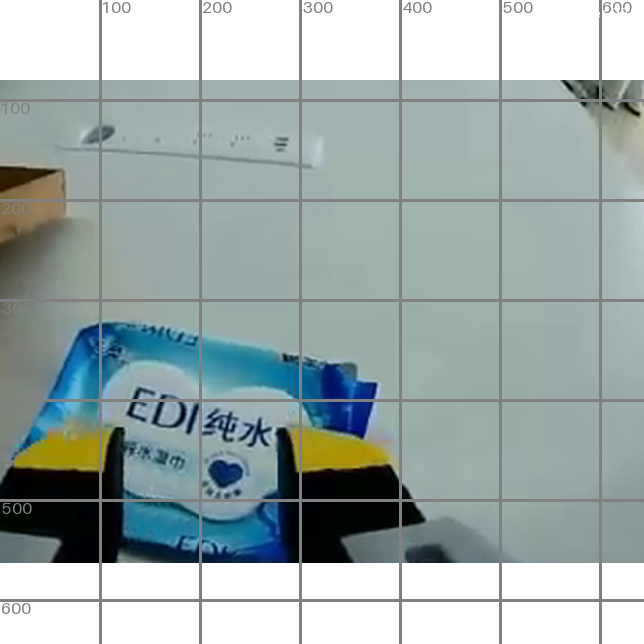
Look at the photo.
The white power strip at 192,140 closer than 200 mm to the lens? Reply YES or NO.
NO

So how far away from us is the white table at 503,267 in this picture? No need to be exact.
roughly 342 mm

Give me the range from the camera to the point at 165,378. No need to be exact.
roughly 217 mm

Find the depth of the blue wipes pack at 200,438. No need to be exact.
roughly 205 mm

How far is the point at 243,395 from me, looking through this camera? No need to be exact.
roughly 218 mm

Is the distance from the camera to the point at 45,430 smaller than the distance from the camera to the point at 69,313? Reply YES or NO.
YES

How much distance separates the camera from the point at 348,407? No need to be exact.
roughly 219 mm

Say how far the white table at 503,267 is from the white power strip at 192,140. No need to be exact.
roughly 332 mm

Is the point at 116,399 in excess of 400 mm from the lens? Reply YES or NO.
NO

